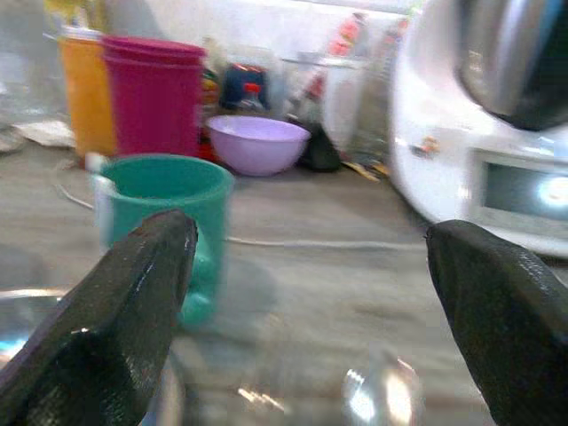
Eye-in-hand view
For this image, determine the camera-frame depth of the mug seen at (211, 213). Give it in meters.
0.196 meters

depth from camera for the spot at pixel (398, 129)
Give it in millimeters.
402 millimeters

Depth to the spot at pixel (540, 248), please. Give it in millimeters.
343 millimeters

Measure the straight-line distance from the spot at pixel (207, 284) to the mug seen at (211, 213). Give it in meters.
0.038 meters

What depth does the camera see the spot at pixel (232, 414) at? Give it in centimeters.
17.4 centimeters

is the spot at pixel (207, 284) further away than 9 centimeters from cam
Yes

